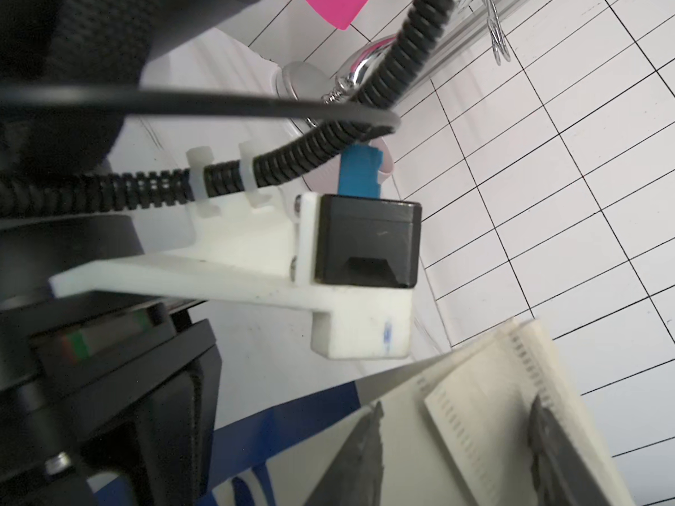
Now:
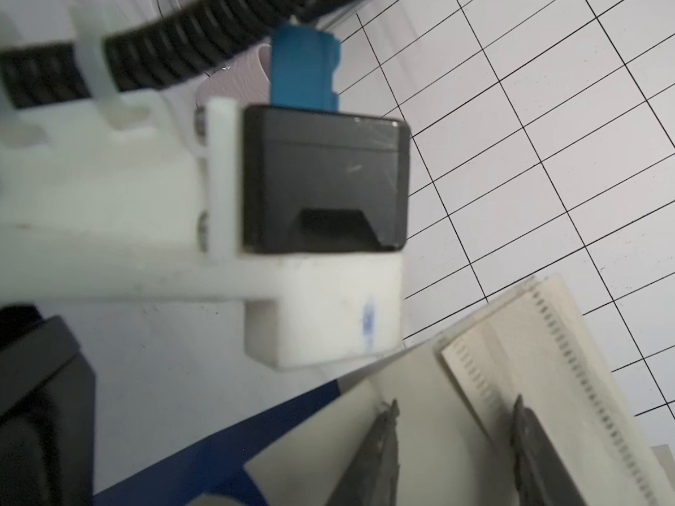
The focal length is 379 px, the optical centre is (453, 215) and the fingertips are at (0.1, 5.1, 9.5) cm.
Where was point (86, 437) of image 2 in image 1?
[213, 395]
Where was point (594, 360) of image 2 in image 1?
[572, 405]
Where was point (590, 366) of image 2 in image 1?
[567, 410]
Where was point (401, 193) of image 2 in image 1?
[413, 249]
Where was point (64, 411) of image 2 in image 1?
[205, 375]
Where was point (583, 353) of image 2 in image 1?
[561, 399]
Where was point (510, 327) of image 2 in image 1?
[488, 369]
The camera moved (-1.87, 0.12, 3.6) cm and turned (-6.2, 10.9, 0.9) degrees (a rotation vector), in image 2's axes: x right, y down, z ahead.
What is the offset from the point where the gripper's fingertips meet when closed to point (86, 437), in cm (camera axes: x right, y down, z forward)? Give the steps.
Match in image 1: (213, 395)
Lens distortion: small
With the camera's turn undone = (213, 395) rotated by (6.2, -10.9, -0.9) degrees = (116, 375)
Disparity in y = 375 - 437 = -62 px
Pixels from centre = 375 - 215 = 160 px
Depth = (focal length · move down - pixels from centre · move ahead) / disparity = (379 · 0.12 - 160 · 3.6) / (-62) = (45.48 - 576) / (-62) = -530.52 / (-62) = 8.6 cm
Right of the camera ≈ -8.3 cm
Down from the camera ≈ 4.7 cm
From the fingertips = (right, down, depth) - fingertips = (-8.3, 4.7, 8.6) - (0.1, 5.1, 9.5) = (-8.4, -0.4, -0.9) cm
Would closing now pinch that exact spot? no
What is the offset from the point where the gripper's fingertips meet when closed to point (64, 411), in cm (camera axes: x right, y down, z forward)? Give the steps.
Match in image 1: (205, 375)
Lens distortion: small
With the camera's turn undone = (205, 375) rotated by (6.2, -10.9, -0.9) degrees = (103, 354)
Disparity in y = 354 - 411 = -57 px
Pixels from centre = 354 - 215 = 139 px
Depth = (focal length · move down - pixels from centre · move ahead) / disparity = (379 · 0.12 - 139 · 3.6) / (-57) = (45.48 - 500.4) / (-57) = -454.92 / (-57) = 8.0 cm
Right of the camera ≈ -8.2 cm
Down from the camera ≈ 3.9 cm
From the fingertips = (right, down, depth) - fingertips = (-8.2, 3.9, 8.0) - (0.1, 5.1, 9.5) = (-8.3, -1.2, -1.5) cm
Would closing now pinch that exact spot? no
